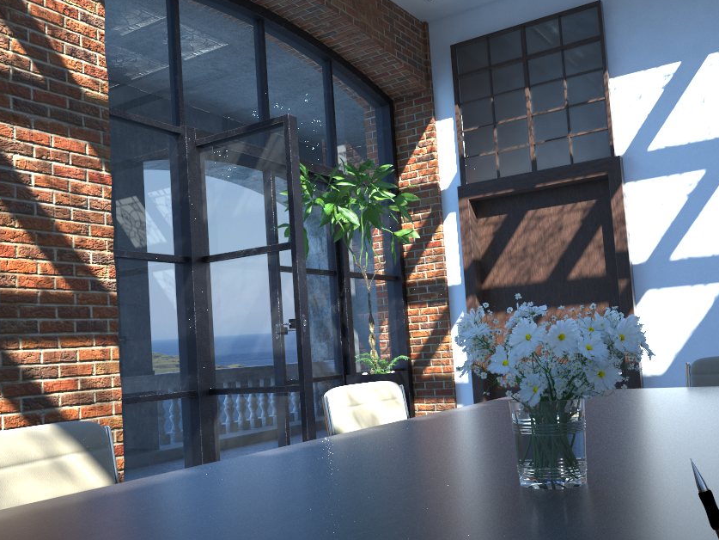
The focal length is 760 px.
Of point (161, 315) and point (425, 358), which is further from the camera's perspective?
point (425, 358)

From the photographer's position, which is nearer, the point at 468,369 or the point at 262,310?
the point at 468,369

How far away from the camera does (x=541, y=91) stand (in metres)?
6.38

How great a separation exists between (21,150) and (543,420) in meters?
2.94

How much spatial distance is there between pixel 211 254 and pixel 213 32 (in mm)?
1603

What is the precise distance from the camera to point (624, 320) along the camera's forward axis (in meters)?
1.12

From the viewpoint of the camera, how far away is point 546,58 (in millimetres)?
6370

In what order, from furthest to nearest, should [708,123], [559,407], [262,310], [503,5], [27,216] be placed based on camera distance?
[503,5] → [708,123] → [262,310] → [27,216] → [559,407]

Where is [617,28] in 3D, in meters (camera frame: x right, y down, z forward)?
(2.05, -1.91, 6.12)

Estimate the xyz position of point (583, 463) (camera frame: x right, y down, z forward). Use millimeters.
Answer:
(358, 309, 1205)

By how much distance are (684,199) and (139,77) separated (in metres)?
3.99

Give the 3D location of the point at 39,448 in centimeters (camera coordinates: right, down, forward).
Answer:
(-73, 41, 173)

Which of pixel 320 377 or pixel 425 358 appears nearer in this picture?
pixel 320 377

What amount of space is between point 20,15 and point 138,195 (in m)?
1.30

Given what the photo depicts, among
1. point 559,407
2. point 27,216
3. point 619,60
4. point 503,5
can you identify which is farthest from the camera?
point 503,5

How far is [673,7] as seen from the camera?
19.3ft

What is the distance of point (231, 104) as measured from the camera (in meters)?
5.35

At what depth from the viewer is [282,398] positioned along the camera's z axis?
14.6 feet

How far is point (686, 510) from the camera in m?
0.99

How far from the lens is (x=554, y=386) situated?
1184 millimetres

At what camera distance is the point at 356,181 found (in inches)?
221

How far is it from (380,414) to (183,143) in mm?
2616

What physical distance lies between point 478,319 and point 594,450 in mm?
475
